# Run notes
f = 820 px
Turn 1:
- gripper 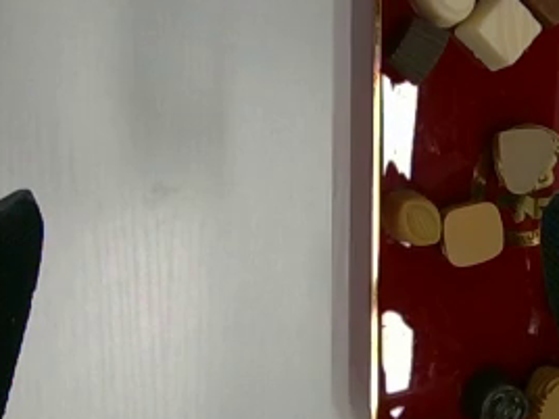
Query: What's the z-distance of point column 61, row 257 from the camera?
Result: Its depth is about 315mm.
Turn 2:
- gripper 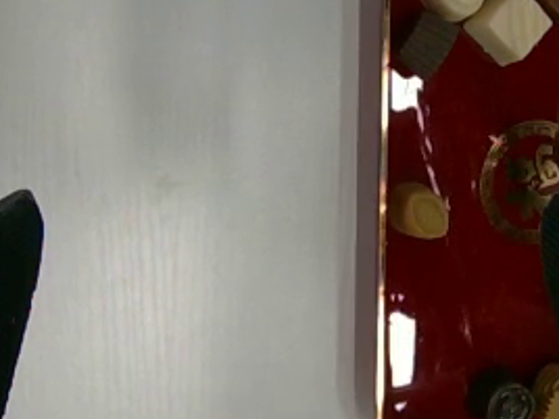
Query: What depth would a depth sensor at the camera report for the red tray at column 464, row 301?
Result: Close to 359mm.
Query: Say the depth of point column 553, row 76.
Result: Its depth is about 353mm.
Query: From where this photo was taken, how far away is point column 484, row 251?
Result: It's roughly 358mm from the lens.
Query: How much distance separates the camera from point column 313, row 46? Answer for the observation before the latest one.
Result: Estimated at 329mm.
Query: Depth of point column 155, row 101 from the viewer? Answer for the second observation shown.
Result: Around 310mm.
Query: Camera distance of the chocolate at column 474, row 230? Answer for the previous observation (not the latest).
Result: I'd estimate 349mm.
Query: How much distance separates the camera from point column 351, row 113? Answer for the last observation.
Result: Roughly 333mm.
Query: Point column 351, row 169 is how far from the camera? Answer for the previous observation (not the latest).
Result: Estimated at 342mm.
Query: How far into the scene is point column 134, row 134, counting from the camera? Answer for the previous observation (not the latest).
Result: Estimated at 315mm.
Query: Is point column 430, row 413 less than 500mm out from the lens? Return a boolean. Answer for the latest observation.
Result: true
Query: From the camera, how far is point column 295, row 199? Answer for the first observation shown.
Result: About 337mm.
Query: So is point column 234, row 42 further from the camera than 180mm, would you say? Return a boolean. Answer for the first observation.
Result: true
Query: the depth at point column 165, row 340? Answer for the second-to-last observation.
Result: Close to 332mm.
